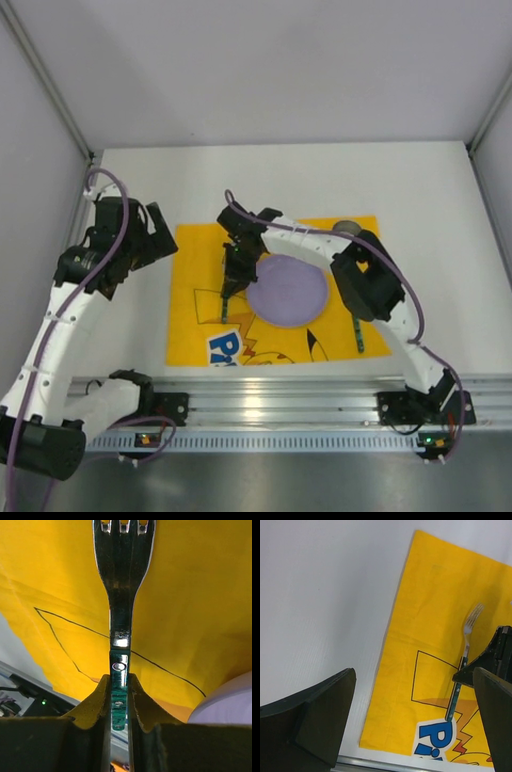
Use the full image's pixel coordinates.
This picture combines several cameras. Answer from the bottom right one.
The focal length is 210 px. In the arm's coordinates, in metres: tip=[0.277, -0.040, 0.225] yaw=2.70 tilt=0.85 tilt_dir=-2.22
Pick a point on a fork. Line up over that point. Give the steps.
Fork: at (466, 646)
Where the gripper would land: (387, 652)
Gap right in the image ≈ 0.146 m
Gap up in the image ≈ 0.010 m
Image right, in the arm's axes = (cos(yaw), sin(yaw)) = (cos(2.70), sin(2.70)) = (-0.904, 0.427)
Image up, in the arm's axes = (-sin(yaw), cos(yaw)) = (-0.427, -0.904)
Move = gap right * image right + gap up * image up = 0.146 * (-0.904, 0.427) + 0.010 * (-0.427, -0.904) = (-0.136, 0.053) m
New position = tip + move = (0.277, -0.040) + (-0.136, 0.053) = (0.141, 0.013) m
Length of the move = sqrt((-0.136)^2 + 0.053^2) = 0.146 m
Lined up to begin with (within 0.02 m)? 0.146 >= 0.02, so no
